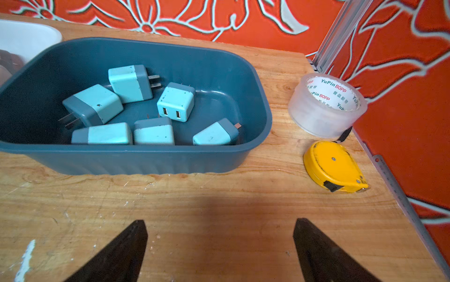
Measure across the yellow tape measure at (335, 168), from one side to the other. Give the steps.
Actual size ~ 5.7 cm
Edge pixels: (316, 183), (352, 156)
Size in the image = sqrt((352 - 316)**2 + (183 - 156)**2) = 45 px
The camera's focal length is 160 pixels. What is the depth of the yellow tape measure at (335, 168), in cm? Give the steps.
Depth = focal length * actual size / size in the image = 160 * 5.7 / 45 = 20.3 cm
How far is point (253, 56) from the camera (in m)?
0.376
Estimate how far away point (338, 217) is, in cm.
17.4
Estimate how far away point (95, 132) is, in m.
0.147
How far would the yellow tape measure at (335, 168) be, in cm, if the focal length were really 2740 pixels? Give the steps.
Depth = focal length * actual size / size in the image = 2740 * 5.7 / 45 = 347.1 cm
